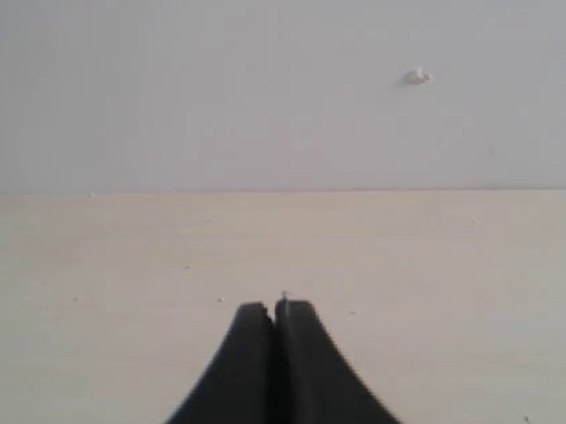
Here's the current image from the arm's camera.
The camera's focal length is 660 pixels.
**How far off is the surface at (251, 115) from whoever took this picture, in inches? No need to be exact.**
26 inches

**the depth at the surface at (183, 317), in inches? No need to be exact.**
20 inches

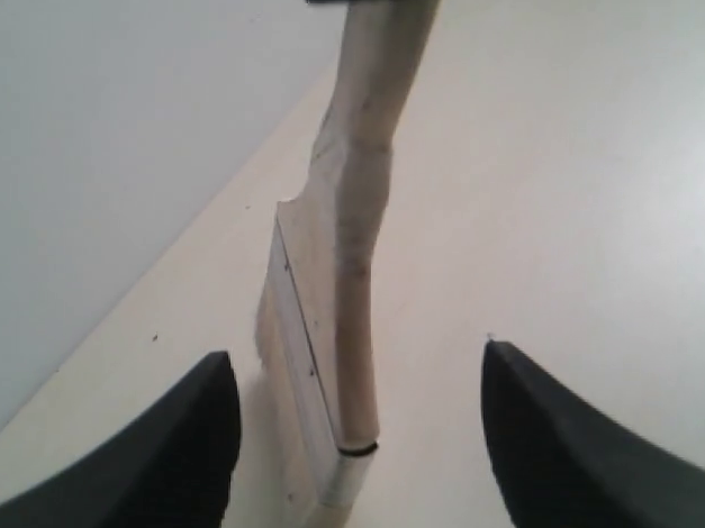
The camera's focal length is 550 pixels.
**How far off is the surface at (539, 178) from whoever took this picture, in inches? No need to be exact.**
10 inches

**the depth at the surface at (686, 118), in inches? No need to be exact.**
10 inches

